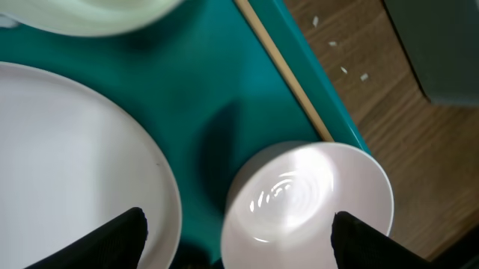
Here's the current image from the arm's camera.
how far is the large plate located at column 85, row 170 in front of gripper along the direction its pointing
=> Still 6.3 cm.
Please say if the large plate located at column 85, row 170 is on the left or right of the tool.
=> The answer is left.
